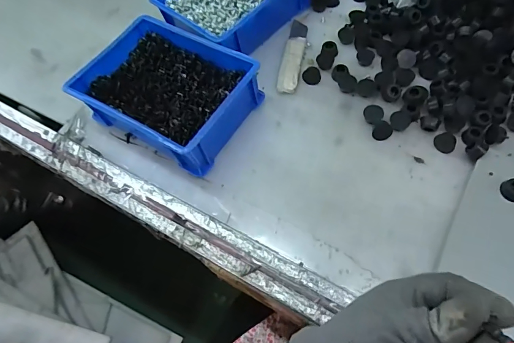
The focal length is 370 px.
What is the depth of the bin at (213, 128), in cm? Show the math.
Edge pixels: (103, 50), (239, 126)
Actual size: about 19.6 cm
Size in pixels = sqrt((239 - 103)^2 + (126 - 50)^2) = 156 px
Distance = focal length * actual size / size in pixels = 370 * 19.6 / 156 = 46.5 cm
